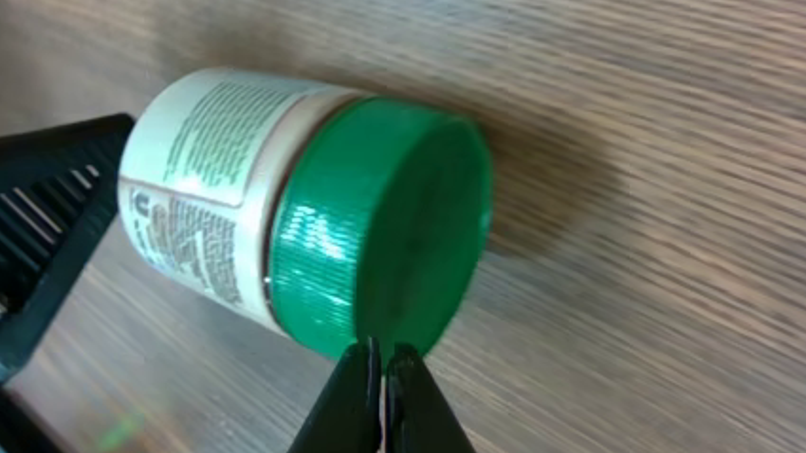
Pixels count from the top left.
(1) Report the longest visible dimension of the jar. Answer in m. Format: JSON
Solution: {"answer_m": 0.095}
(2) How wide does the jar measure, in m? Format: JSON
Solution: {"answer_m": 0.059}
